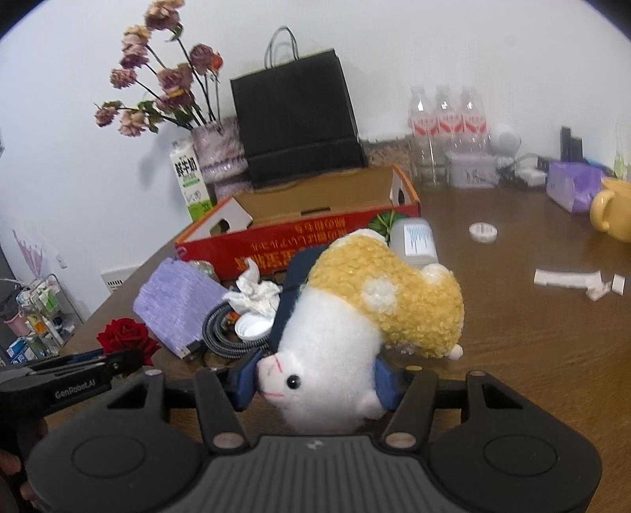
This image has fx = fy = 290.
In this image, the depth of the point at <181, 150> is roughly 66 centimeters.
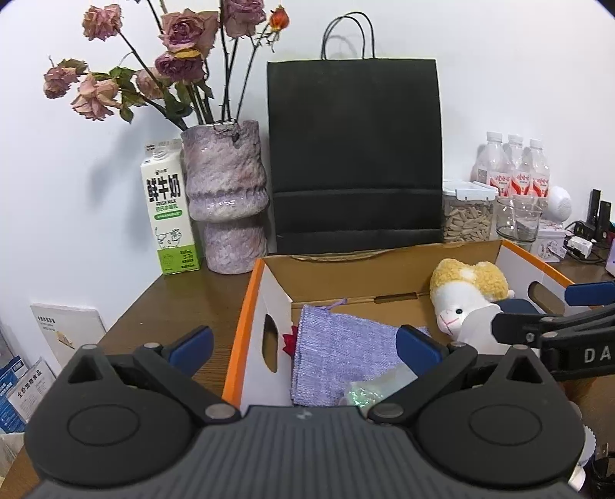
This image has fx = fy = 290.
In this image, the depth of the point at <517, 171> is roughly 43 centimeters.
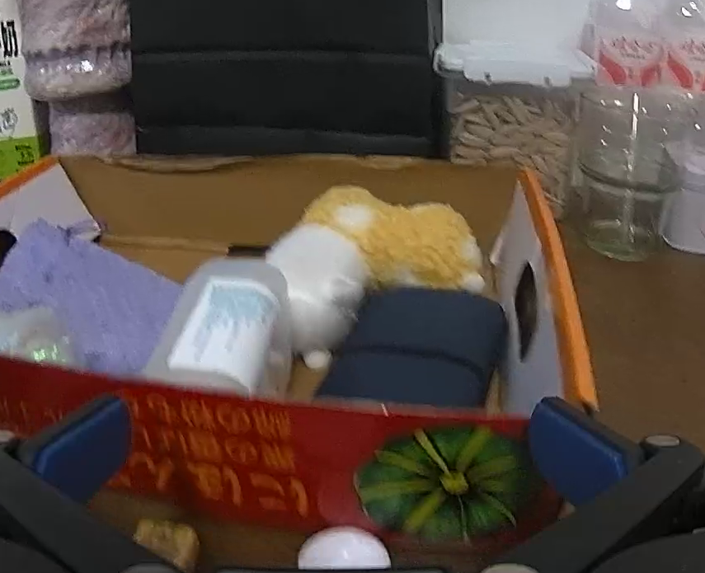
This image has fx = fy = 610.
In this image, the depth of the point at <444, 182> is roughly 37 centimeters.
